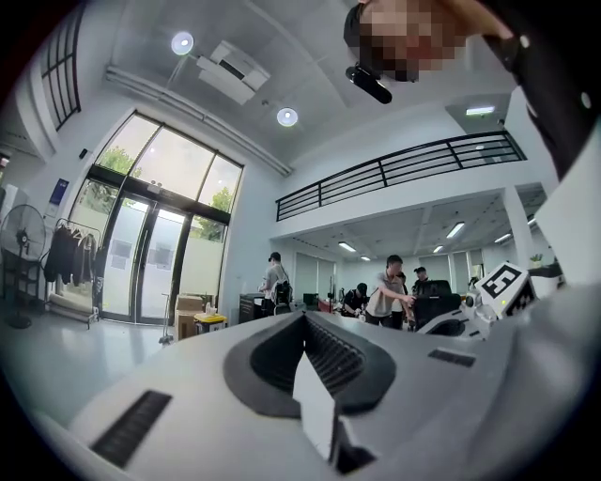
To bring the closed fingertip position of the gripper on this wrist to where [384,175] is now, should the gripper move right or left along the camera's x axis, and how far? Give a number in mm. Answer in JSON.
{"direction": "right", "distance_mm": 1634}

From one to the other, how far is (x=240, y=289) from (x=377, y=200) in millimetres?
3467

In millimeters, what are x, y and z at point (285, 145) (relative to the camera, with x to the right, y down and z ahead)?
(-530, -3341, 4375)

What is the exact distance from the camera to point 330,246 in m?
5.293

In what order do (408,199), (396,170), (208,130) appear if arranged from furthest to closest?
(208,130), (396,170), (408,199)

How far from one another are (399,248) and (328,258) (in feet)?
9.692

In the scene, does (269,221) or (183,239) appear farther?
(269,221)

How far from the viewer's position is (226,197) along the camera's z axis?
133.60 inches

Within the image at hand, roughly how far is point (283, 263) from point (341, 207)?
2.433 m

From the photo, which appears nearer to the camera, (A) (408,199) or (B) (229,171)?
(A) (408,199)

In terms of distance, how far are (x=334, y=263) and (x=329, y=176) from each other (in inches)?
165.88

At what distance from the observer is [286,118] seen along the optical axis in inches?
112.47

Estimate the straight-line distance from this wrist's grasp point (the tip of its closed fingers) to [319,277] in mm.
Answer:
5946

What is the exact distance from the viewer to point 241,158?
3557 millimetres

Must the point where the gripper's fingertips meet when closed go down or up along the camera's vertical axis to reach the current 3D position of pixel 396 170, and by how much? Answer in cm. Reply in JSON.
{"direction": "up", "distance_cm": 146.8}

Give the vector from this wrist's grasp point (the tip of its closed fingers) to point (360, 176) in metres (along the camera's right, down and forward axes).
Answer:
(1.311, -1.487, 2.726)

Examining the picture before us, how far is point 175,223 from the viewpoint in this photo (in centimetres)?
240.7

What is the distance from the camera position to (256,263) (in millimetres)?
3550

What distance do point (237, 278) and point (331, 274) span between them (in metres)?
4.477

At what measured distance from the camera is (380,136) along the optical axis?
2643mm

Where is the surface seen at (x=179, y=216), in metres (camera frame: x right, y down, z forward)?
(-2.585, -0.527, 2.491)

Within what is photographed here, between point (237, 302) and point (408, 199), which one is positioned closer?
point (408, 199)

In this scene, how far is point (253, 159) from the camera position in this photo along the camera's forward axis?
3.870m

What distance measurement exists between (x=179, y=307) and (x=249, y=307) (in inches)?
50.74

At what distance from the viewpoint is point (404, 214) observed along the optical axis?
264.0cm

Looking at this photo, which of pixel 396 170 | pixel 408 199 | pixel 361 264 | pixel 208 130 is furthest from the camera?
pixel 361 264

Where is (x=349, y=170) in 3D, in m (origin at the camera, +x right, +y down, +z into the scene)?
(1.125, -1.606, 2.936)
